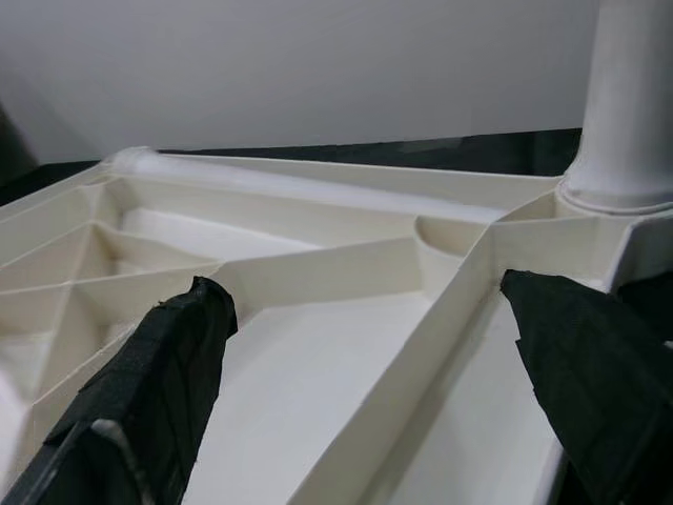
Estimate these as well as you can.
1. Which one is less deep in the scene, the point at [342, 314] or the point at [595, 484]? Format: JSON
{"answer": "point at [595, 484]"}
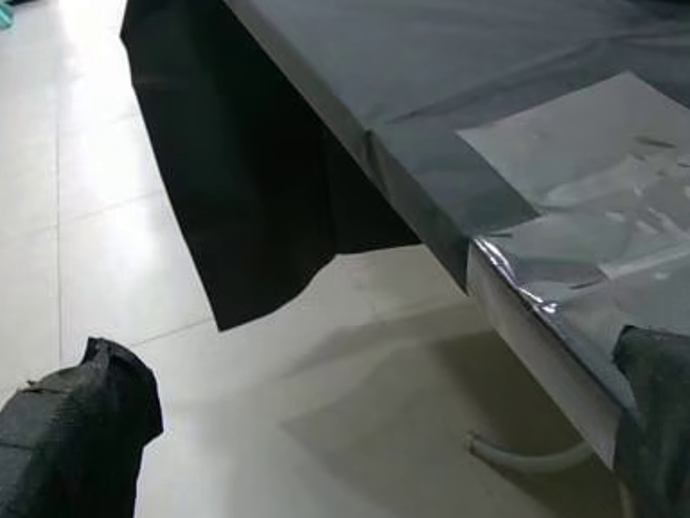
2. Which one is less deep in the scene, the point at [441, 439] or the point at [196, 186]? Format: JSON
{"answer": "point at [196, 186]"}
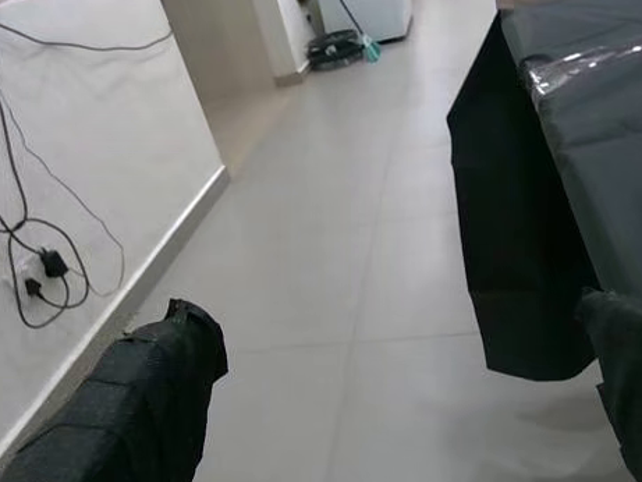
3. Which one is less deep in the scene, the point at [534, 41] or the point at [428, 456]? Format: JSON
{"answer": "point at [534, 41]"}
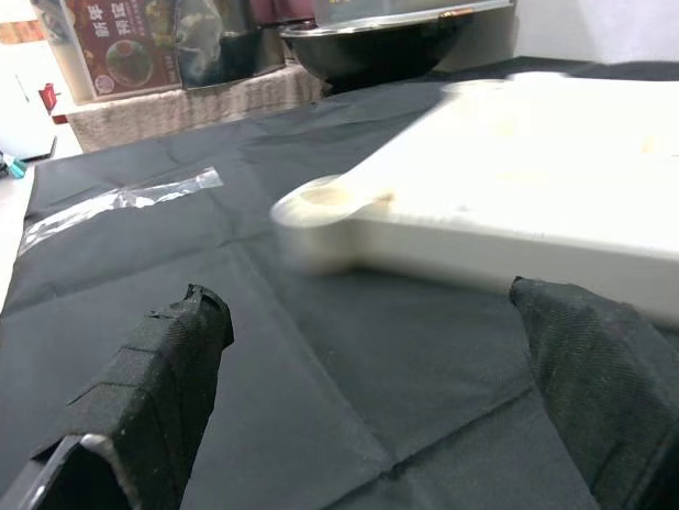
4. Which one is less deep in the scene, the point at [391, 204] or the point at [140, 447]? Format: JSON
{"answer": "point at [140, 447]"}
